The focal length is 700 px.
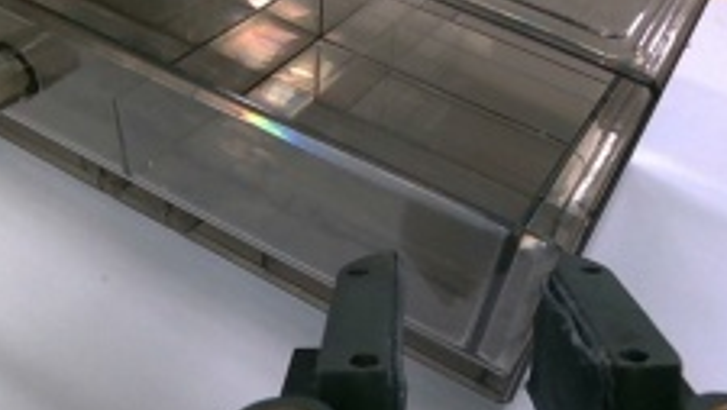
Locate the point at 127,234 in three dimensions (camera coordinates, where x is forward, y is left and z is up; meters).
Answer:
(0.218, 0.071, -0.009)

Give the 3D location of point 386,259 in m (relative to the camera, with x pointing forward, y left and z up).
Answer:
(0.090, -0.003, -0.007)

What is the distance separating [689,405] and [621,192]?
0.20 m

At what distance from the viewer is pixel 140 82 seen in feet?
0.34

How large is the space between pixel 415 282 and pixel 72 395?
11.9 centimetres

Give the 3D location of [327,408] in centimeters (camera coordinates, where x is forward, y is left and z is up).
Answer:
(6.7, 0.3, -2.0)

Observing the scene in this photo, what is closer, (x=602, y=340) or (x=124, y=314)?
(x=602, y=340)

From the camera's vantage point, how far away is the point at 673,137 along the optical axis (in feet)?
0.94

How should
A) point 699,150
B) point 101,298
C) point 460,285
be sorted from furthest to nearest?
point 699,150 > point 101,298 > point 460,285

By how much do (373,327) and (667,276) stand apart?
183 millimetres

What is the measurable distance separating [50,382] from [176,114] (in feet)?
0.36

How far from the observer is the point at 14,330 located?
189mm

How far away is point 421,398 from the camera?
0.18m

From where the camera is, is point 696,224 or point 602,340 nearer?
point 602,340

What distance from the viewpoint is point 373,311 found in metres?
0.08

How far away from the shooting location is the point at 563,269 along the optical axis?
0.291 ft

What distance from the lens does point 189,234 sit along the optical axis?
0.710 feet

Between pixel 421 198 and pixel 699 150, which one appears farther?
pixel 699 150

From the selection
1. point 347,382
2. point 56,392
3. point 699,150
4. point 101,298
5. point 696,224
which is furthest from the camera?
point 699,150

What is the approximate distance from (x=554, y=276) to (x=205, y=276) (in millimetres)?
141

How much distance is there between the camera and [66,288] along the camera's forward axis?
0.20 metres

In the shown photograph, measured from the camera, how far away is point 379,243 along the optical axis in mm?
96

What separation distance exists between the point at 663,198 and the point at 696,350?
0.228 ft
